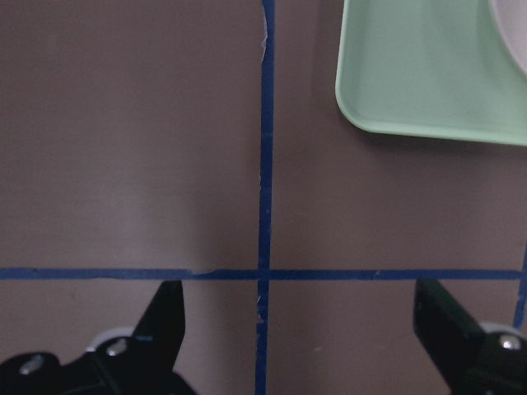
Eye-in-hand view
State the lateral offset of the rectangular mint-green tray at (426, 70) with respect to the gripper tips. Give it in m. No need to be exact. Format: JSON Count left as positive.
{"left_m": -0.11}
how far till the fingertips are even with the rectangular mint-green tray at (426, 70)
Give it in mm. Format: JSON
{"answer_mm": 171}
